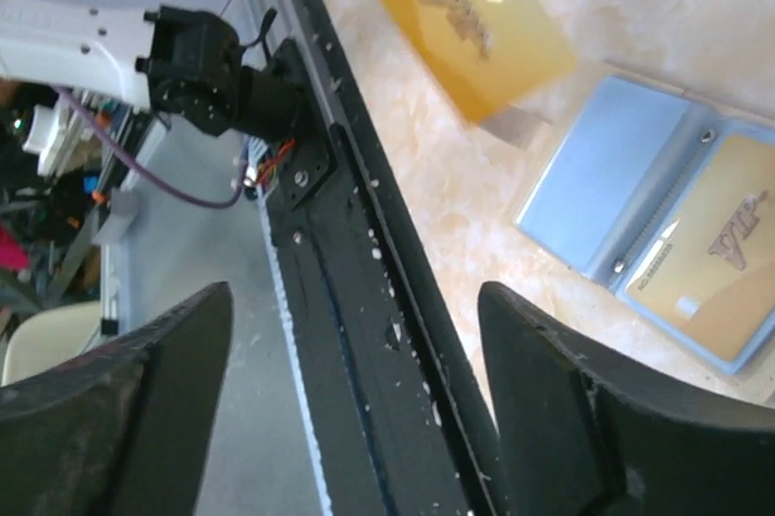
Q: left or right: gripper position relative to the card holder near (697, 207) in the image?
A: left
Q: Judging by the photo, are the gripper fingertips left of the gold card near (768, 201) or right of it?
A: left
